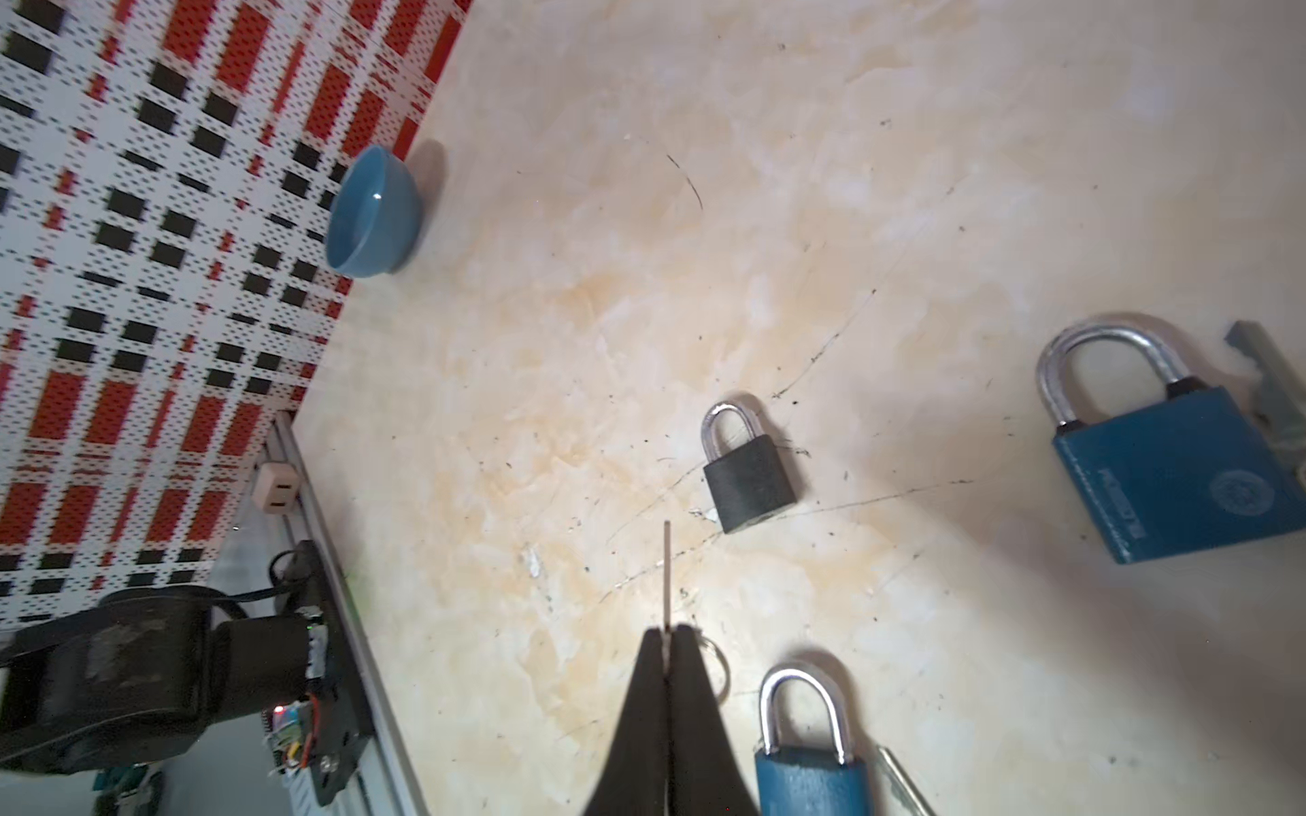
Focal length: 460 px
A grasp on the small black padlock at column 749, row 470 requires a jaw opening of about 32 mm.
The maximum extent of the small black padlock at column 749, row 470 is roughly 53 mm.
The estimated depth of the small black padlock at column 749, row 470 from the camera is 186 mm.
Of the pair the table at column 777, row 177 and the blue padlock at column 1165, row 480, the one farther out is the table.
